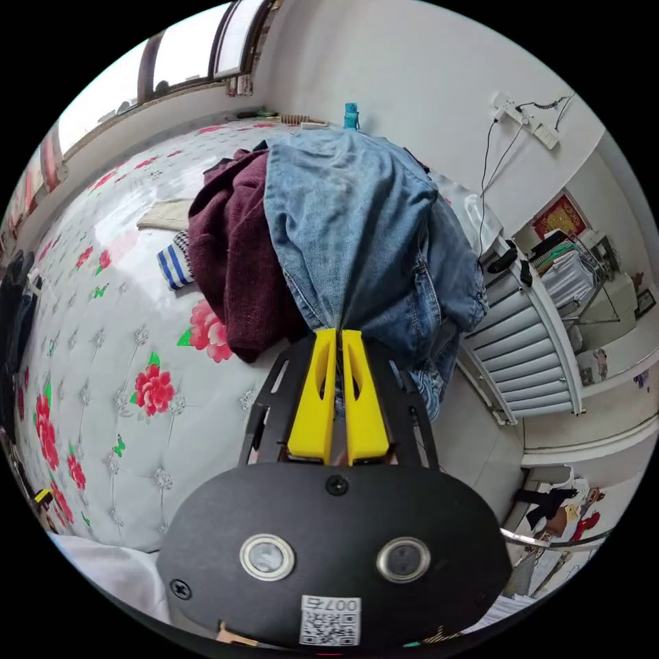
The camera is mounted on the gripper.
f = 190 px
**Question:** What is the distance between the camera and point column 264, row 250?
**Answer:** about 19.3 centimetres

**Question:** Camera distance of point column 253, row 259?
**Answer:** about 19.4 centimetres

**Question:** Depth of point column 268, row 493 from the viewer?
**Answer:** about 4.1 centimetres

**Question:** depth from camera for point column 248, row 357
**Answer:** about 22.7 centimetres

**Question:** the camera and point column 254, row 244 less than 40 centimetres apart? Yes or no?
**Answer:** yes

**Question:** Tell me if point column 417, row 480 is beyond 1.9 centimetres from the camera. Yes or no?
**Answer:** yes

